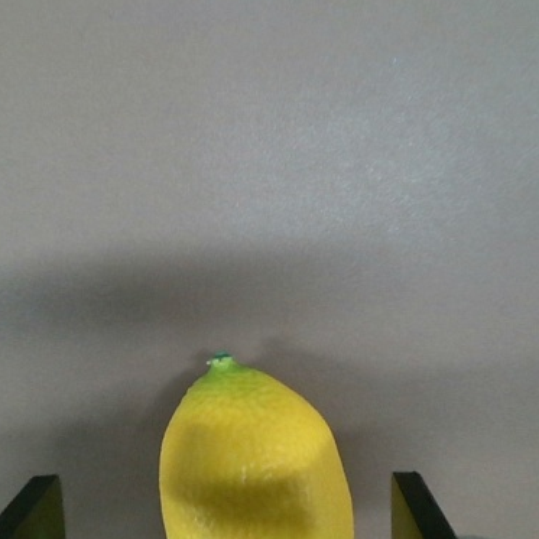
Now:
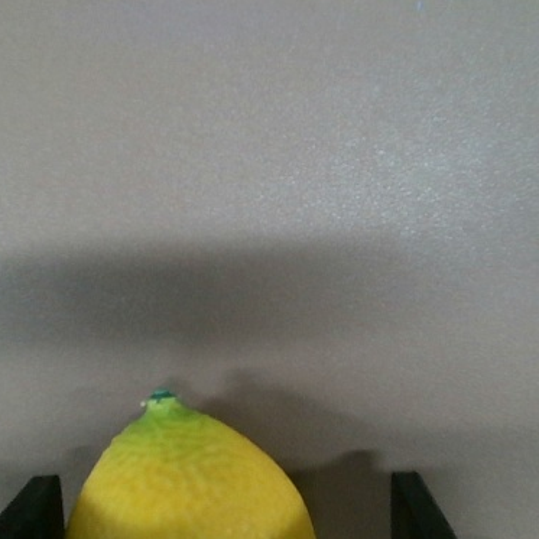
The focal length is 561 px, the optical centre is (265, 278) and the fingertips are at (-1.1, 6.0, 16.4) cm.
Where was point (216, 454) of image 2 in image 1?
[268, 392]
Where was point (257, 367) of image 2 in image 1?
[286, 336]
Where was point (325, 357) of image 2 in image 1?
[337, 325]
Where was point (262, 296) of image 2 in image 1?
[282, 283]
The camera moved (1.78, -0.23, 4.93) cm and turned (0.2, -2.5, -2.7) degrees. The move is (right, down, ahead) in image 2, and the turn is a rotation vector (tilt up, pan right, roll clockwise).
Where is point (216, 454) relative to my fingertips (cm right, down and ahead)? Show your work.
In image 1: (268, 392)
Lens distortion: small
Corrected for the turn = (268, 392) rotated by (-0.2, 2.5, 2.7) degrees = (287, 395)
Shift in x = 287 − 216 = 71 px
Pixels from centre = 287 − 265 = 22 px
Depth = (focal length × move right − pixels from centre × move ahead) / shift = (561 × 1.78 − 22 × 4.93) / 71 = (998.58 − 108.46) / 71 = 890.12 / 71 = 12.5 cm
Right of the camera = (x − centre x) × depth / focal length = (216 − 265) × 12.5 / 561 = -1.1 cm
Down from the camera = (y − centre y) × depth / focal length = (454 − 278) × 12.5 / 561 = 3.9 cm
From the fingertips = (right, down, depth) − fingertips = (-1.1, 3.9, 12.5) − (-1.1, 6.0, 16.4) = (0.0, -2.1, -3.9) cm
If I closed now, would that point be between the fingertips? no
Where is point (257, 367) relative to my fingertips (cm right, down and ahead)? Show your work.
In image 1: (286, 336)
Lens distortion: small
Corrected for the turn = (286, 336) rotated by (-0.2, 2.5, 2.7) degrees = (308, 340)
Shift in x = 308 − 257 = 51 px
Pixels from centre = 308 − 265 = 43 px
Depth = (focal length × move right − pixels from centre × move ahead) / shift = (561 × 1.78 − 43 × 4.93) / 51 = (998.58 − 211.99) / 51 = 786.59 / 51 = 15.4 cm
Right of the camera = (x − centre x) × depth / focal length = (257 − 265) × 15.4 / 561 = -0.2 cm
Down from the camera = (y − centre y) × depth / focal length = (367 − 278) × 15.4 / 561 = 2.4 cm
From the fingertips = (right, down, depth) − fingertips = (-0.2, 2.4, 15.4) − (-1.1, 6.0, 16.4) = (0.9, -3.6, -1.0) cm
If I closed now, would that point be between the fingertips? no
